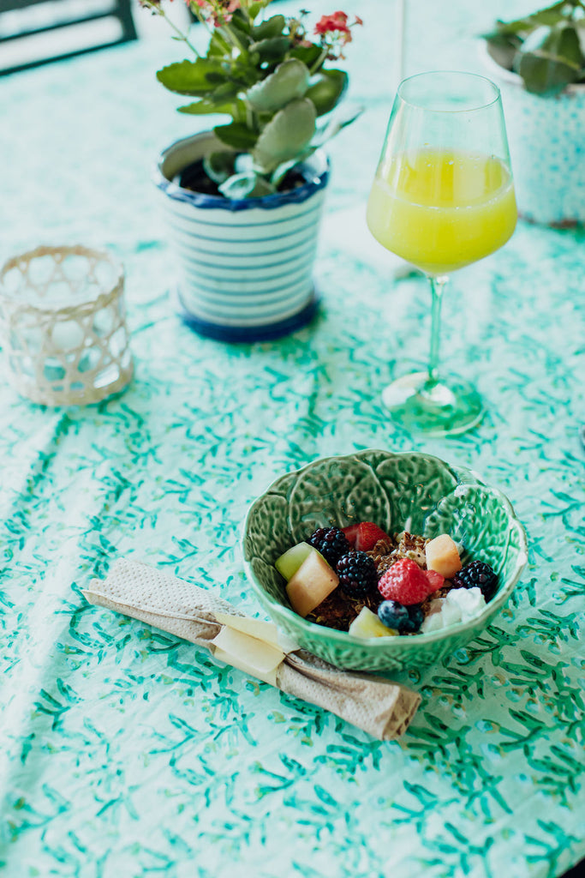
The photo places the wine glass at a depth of 0.698 m.
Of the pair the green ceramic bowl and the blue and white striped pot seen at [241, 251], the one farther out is the blue and white striped pot.
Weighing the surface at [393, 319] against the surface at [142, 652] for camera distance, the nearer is the surface at [142, 652].
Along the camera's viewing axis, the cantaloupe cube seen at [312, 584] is 0.602 m out.
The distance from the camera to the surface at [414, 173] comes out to 0.695 m.
